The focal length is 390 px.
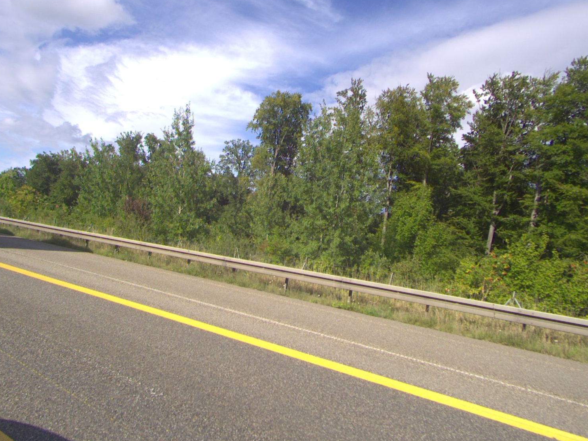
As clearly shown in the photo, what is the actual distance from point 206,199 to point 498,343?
24.7 m

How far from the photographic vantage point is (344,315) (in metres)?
8.78

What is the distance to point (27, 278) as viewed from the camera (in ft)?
25.7

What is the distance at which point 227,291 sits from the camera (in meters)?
9.83

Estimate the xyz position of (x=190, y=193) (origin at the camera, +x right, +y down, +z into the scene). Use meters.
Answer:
(-8.16, -2.04, 30.13)

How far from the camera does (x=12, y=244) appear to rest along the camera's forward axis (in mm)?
13748

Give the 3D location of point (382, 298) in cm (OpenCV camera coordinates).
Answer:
(271, 232, 1223)

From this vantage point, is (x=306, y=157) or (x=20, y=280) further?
(x=306, y=157)

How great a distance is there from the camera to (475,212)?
53940 millimetres

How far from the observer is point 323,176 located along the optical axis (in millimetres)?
22039

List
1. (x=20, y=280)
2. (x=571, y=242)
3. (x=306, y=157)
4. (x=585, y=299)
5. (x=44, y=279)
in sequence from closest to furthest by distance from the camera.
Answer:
(x=20, y=280) < (x=44, y=279) < (x=585, y=299) < (x=306, y=157) < (x=571, y=242)

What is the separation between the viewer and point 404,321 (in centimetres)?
924

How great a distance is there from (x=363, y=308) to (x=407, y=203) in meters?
23.2

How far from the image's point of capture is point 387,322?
866cm

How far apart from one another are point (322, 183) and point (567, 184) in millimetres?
30275

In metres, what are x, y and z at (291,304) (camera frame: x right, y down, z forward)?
(-0.07, 1.92, 9.23)

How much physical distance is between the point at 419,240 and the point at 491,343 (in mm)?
21335

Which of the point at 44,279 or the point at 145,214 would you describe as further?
the point at 145,214

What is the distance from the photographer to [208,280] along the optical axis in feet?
37.6

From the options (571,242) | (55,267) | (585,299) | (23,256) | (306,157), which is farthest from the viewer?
(571,242)

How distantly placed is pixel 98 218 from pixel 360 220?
2190 cm

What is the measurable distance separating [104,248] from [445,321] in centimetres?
1304

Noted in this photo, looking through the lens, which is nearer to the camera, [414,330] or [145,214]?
[414,330]
